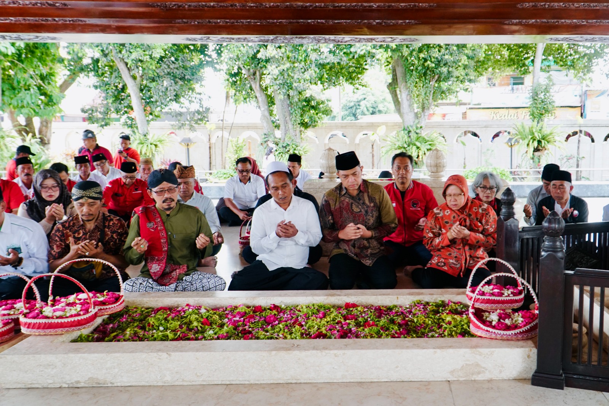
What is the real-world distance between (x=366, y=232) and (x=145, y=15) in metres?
2.53

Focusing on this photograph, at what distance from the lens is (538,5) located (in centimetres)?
357

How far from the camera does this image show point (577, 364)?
2.56m

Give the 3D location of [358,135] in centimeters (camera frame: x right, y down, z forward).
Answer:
(213, -267, 1878)

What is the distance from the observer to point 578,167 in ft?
57.6

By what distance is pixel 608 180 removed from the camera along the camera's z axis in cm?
1274

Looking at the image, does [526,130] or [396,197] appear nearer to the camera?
[396,197]

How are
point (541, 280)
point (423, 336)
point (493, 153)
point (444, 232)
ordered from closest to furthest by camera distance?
point (541, 280)
point (423, 336)
point (444, 232)
point (493, 153)

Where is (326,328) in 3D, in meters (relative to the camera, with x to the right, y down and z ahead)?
(0.14, 0.82, 3.09)

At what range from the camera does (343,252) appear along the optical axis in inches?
173

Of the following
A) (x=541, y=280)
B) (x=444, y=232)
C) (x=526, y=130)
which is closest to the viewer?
(x=541, y=280)

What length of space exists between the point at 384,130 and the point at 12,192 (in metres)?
14.6

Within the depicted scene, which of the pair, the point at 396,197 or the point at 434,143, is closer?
the point at 396,197

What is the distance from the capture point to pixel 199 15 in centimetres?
376

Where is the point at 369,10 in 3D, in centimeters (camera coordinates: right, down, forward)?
(51, -150, 370)

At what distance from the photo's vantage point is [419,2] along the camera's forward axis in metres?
3.50

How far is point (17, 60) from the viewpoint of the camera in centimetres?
1095

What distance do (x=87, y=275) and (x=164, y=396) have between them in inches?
65.0

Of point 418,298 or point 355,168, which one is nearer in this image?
point 418,298

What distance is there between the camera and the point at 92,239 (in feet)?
12.8

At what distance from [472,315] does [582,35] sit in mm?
3217

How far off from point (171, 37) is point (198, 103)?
11600 millimetres

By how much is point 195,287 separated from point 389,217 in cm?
181
